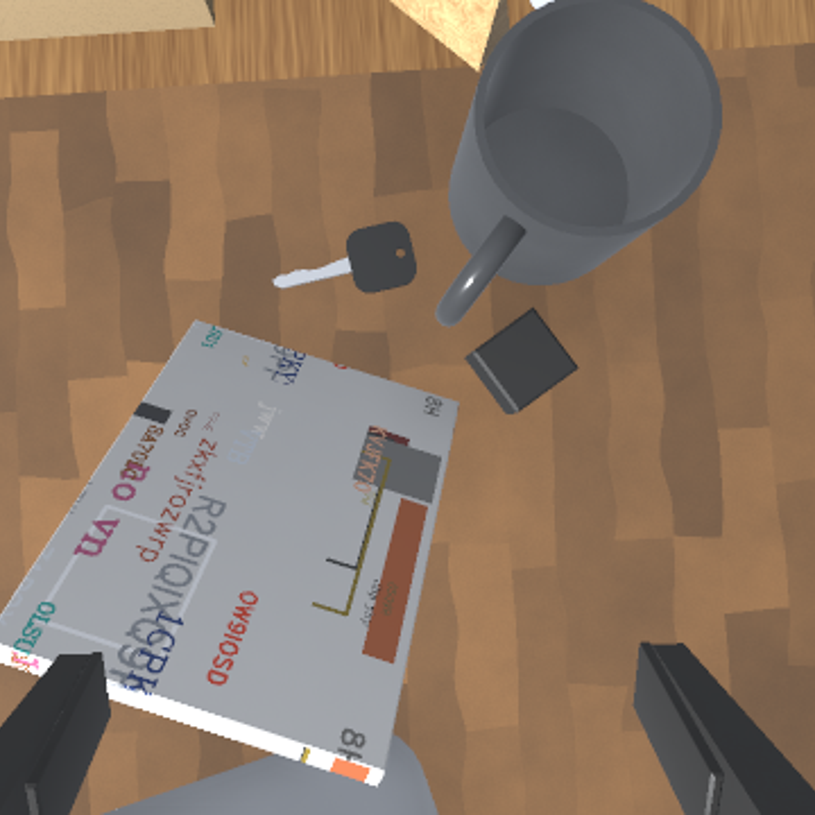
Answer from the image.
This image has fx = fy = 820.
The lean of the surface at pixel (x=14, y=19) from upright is 0 deg.
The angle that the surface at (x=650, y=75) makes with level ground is 90 deg.
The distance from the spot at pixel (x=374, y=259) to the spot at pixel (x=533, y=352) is 7.7 cm.
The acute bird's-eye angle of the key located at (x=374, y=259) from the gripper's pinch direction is 12 deg.
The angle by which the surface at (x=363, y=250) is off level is 0 deg.
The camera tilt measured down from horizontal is 87 deg.
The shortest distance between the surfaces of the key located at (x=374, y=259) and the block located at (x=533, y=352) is 3.8 cm.
